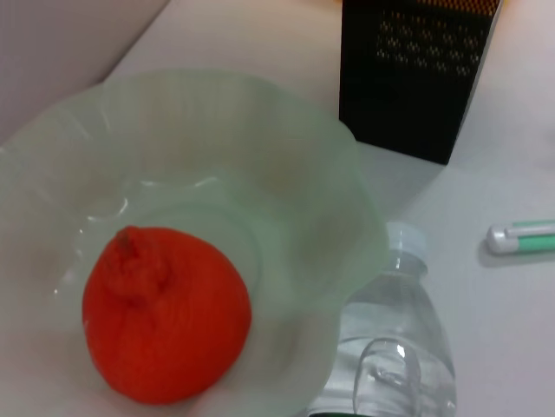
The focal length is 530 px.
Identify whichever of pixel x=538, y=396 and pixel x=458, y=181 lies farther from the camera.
The more distant is pixel x=458, y=181.
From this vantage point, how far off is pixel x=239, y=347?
Depth: 0.259 m.
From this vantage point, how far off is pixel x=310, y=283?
Depth: 0.282 m.
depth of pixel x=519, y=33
Approximately 0.385 m.
